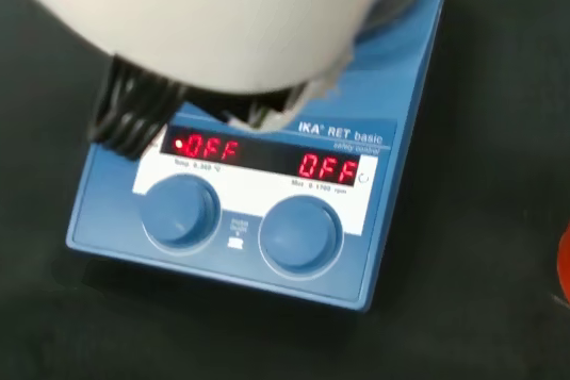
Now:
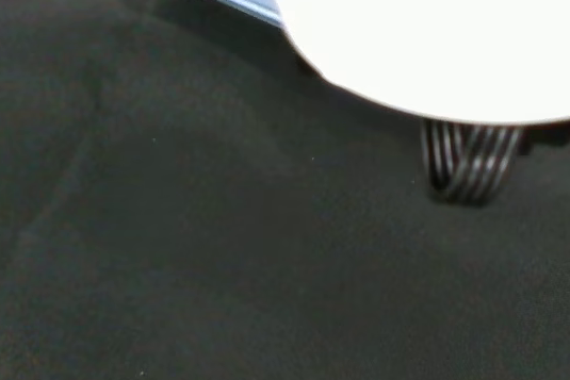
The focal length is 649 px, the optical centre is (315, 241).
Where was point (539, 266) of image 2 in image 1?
out of view
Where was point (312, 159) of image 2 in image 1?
[227, 377]
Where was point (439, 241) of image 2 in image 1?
out of view
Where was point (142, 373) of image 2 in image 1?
out of view
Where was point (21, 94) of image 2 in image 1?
out of view
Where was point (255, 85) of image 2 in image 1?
[172, 327]
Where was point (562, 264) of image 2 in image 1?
out of view
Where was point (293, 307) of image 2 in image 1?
out of view
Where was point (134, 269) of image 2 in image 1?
out of view
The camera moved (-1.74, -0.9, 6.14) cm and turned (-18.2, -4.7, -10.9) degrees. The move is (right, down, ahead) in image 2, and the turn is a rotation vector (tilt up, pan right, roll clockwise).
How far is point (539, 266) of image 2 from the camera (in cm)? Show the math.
Same point in image 1: out of view, so can't triangulate
Depth ≈ 24.8 cm
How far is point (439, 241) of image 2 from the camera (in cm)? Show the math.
Same point in image 1: out of view, so can't triangulate
Depth ≈ 25.5 cm
